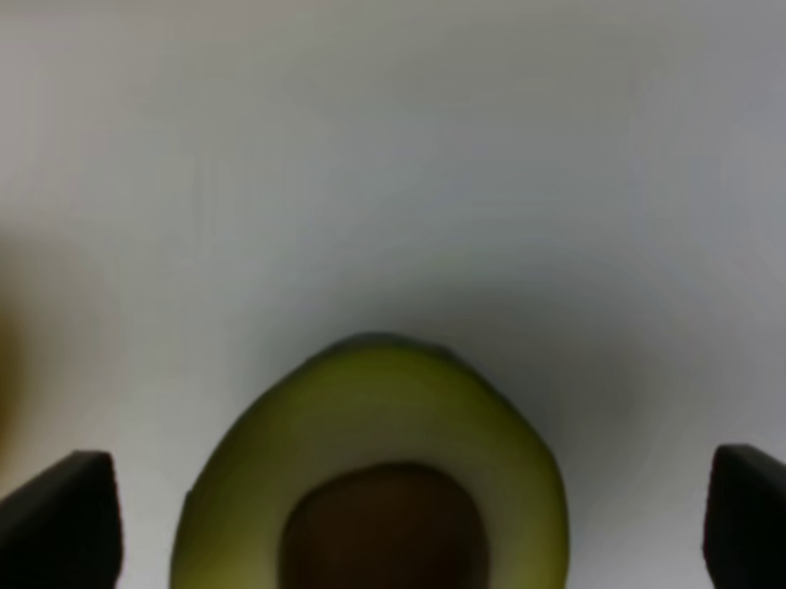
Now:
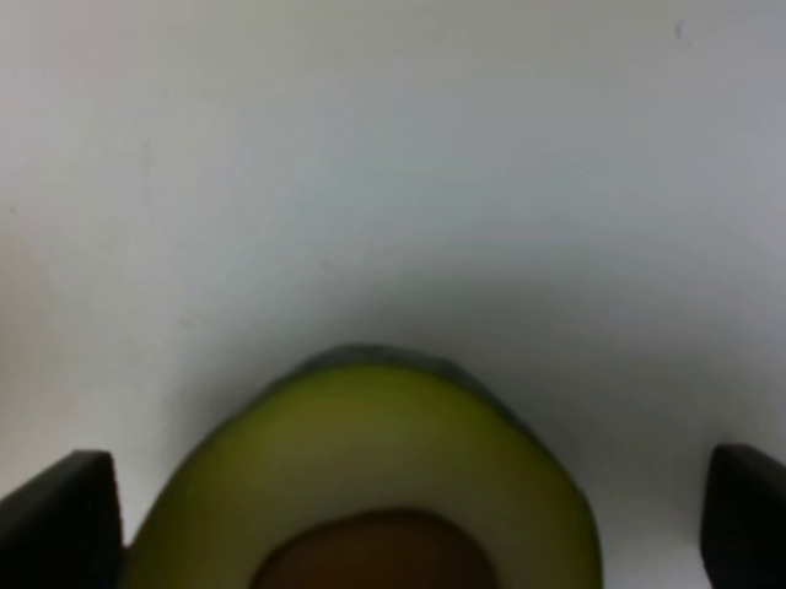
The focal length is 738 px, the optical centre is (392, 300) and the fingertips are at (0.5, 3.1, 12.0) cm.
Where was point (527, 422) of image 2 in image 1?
[506, 394]
